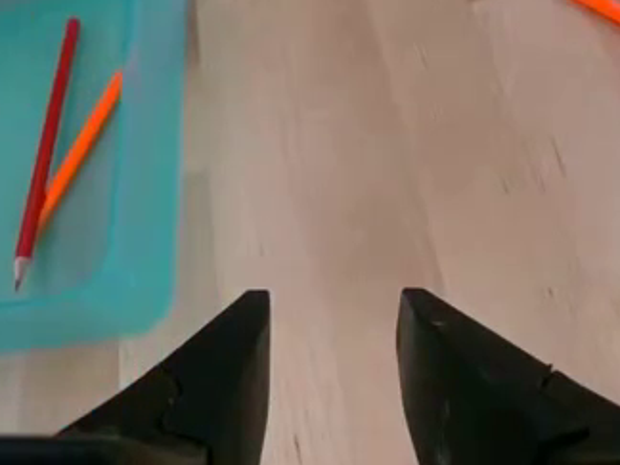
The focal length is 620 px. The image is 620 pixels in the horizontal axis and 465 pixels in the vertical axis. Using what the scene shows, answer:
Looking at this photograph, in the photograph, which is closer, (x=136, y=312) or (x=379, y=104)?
(x=136, y=312)

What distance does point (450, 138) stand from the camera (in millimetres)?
272

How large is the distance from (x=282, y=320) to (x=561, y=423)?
19.6cm

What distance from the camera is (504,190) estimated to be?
0.257 meters

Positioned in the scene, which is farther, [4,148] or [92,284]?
[4,148]

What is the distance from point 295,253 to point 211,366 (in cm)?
19.2

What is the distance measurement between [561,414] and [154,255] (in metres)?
0.207

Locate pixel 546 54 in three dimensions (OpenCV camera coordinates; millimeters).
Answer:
(105, -80, 279)

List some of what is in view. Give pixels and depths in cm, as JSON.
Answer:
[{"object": "orange pencil", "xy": [83, 146], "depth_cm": 31.2}]

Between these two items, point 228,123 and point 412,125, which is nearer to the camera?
point 412,125

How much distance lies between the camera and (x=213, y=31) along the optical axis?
1.096ft

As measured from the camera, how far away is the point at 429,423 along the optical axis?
0.089 m

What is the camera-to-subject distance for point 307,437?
0.233m

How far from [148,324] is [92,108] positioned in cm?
13.4

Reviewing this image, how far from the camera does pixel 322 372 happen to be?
0.792 ft

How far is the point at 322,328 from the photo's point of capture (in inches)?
9.81

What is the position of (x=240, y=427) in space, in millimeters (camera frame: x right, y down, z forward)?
(-8, 23, 72)

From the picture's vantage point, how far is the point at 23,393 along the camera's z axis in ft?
0.874
